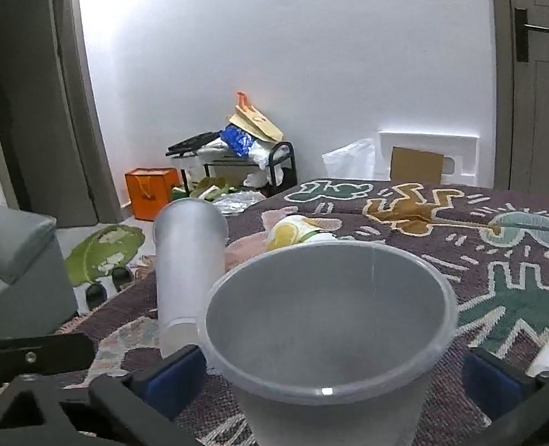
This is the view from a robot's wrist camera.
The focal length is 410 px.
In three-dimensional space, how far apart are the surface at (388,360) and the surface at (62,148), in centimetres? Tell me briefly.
From the surface at (388,360) to the surface at (62,148) it is 299 cm.

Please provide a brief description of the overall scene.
The photo shows an indoor room with white walls, in which a large grey cup and a tall white cylindrical container stand on a dark patterned cloth. Dark gripper jaws are visible at the lower edges of the view. In the background there are a cluttered rack, an orange box, a green mat and doors on either side.

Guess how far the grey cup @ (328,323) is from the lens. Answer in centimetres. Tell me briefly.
From the viewpoint of this photo, the grey cup @ (328,323) is 16 cm away.

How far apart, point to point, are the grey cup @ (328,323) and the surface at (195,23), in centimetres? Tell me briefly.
The estimated distance from the surface at (195,23) to the grey cup @ (328,323) is 224 cm.

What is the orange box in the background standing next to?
The orange box is standing next to a low black-framed rack piled with various items.

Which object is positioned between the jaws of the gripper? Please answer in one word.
Cup

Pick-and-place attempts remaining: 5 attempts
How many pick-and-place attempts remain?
There are 5 pick-and-place attempts remaining.

